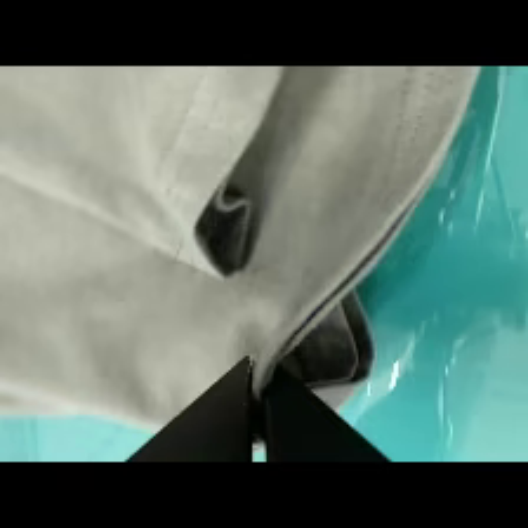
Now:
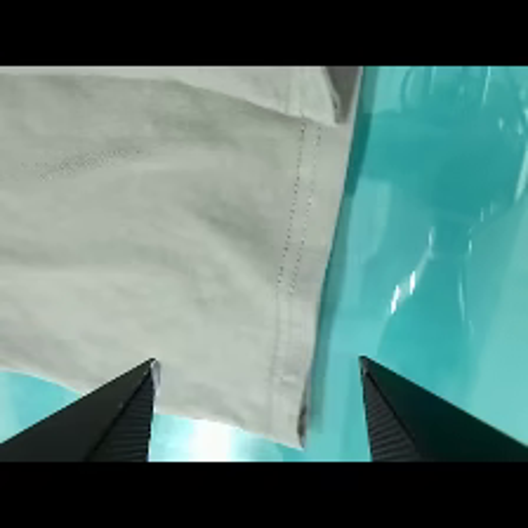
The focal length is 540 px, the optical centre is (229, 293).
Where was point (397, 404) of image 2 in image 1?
on the gripper
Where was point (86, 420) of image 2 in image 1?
on the gripper
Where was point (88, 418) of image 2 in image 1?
on the gripper
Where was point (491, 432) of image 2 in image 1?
on the gripper
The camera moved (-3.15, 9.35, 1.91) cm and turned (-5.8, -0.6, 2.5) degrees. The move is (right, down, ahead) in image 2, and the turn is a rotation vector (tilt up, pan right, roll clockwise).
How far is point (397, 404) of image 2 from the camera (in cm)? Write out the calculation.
Same point in image 1: it moves with the camera, so can't triangulate
Estimated depth ~ 14.5 cm
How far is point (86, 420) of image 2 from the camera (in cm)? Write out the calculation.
Same point in image 1: it moves with the camera, so can't triangulate
Estimated depth ~ 12.0 cm
